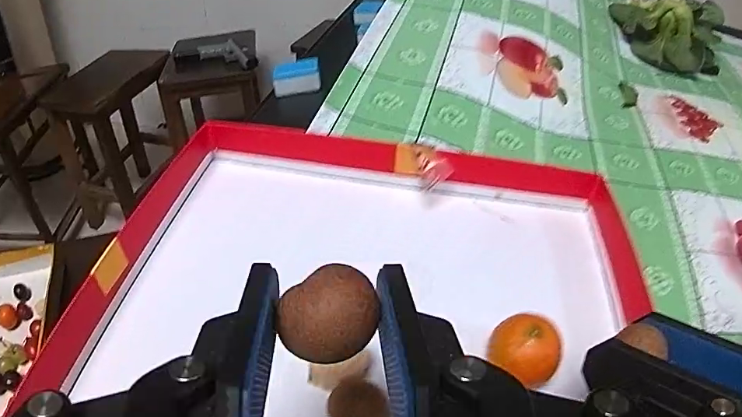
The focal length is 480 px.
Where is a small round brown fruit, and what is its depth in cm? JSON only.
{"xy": [330, 313], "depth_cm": 10.1}
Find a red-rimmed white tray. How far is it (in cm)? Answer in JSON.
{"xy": [502, 240], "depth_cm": 25.7}
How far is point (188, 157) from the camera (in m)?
0.284
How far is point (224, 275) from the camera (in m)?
0.236
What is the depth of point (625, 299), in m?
0.202
